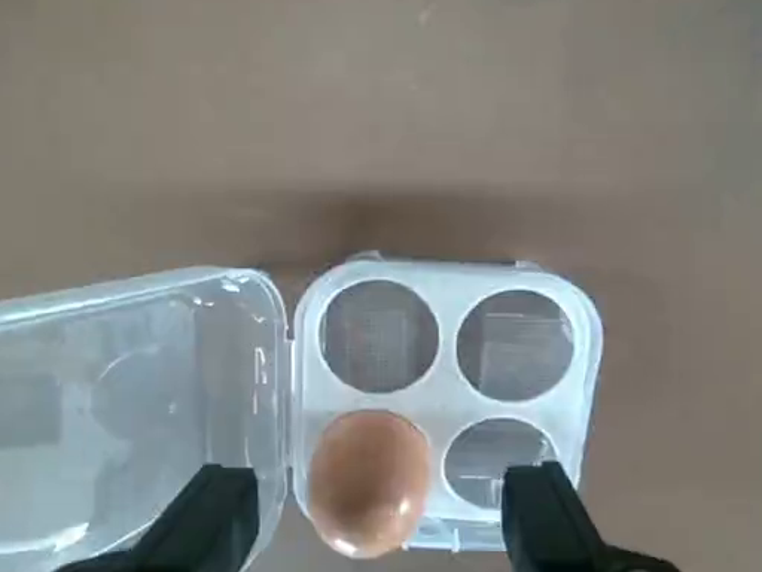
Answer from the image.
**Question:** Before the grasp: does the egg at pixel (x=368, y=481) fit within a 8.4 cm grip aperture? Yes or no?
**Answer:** Yes

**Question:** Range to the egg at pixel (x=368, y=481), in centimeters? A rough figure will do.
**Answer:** 18

